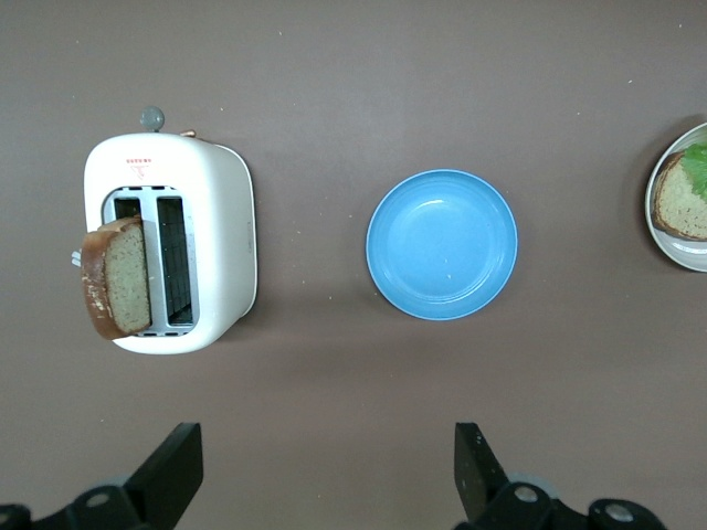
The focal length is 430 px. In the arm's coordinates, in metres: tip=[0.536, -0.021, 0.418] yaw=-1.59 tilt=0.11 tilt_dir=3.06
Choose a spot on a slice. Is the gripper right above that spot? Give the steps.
Slice: at (114, 269)
Going straight down, the gripper lands at: (351, 254)
Offset right in the picture ~ -0.203 m
Offset up in the picture ~ 0.024 m (as if seen from straight overhead; perspective puts the point's pixel below the landing spot)
Picture right, in the arm's axes = (cos(yaw), sin(yaw)) = (cos(-1.59), sin(-1.59)) = (-0.019, -1.000)
Picture up, in the arm's axes = (-sin(yaw), cos(yaw)) = (1.000, -0.019)
Move = offset right * picture right + offset up * picture up = -0.203 * (-0.019, -1.000) + 0.024 * (1.000, -0.019) = (0.028, 0.203) m
Target = tip + move = (0.536, -0.021) + (0.028, 0.203) = (0.564, 0.182) m
Distance to move = sqrt(0.028**2 + 0.203**2) = 0.205 m
Lined up (within 0.02 m)? 0.205 >= 0.02, so no
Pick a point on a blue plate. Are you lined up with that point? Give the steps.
Blue plate: at (443, 234)
Going straight down, the gripper lands at: (351, 254)
Offset right in the picture ~ 0.123 m
Offset up in the picture ~ 0.025 m
Picture right, in the arm's axes = (cos(yaw), sin(yaw)) = (cos(-1.59), sin(-1.59)) = (-0.019, -1.000)
Picture up, in the arm's axes = (-sin(yaw), cos(yaw)) = (1.000, -0.019)
Move = offset right * picture right + offset up * picture up = 0.123 * (-0.019, -1.000) + 0.025 * (1.000, -0.019) = (0.023, -0.123) m
Target = tip + move = (0.536, -0.021) + (0.023, -0.123) = (0.559, -0.144) m
Distance to move = sqrt(0.023**2 + (-0.123)**2) = 0.125 m
Lined up (within 0.02 m)? 0.125 >= 0.02, so no
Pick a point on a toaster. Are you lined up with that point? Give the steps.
Toaster: at (188, 184)
Going straight down, the gripper lands at: (351, 254)
Offset right in the picture ~ -0.152 m
Offset up in the picture ~ 0.096 m
Picture right, in the arm's axes = (cos(yaw), sin(yaw)) = (cos(-1.59), sin(-1.59)) = (-0.019, -1.000)
Picture up, in the arm's axes = (-sin(yaw), cos(yaw)) = (1.000, -0.019)
Move = offset right * picture right + offset up * picture up = -0.152 * (-0.019, -1.000) + 0.096 * (1.000, -0.019) = (0.099, 0.150) m
Target = tip + move = (0.536, -0.021) + (0.099, 0.150) = (0.635, 0.129) m
Distance to move = sqrt(0.099**2 + 0.150**2) = 0.180 m
Lined up (within 0.02 m)? 0.180 >= 0.02, so no
